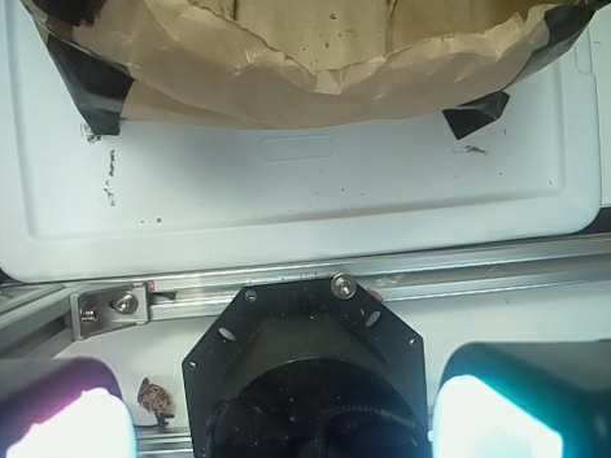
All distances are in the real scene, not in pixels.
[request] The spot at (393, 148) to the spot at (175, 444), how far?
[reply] ~283 millimeters
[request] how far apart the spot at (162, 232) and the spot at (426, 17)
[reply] ~237 millimeters
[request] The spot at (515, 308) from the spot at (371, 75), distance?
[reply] ~241 millimeters
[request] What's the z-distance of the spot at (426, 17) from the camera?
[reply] ~297 millimeters
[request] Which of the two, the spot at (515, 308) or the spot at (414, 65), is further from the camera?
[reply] the spot at (515, 308)
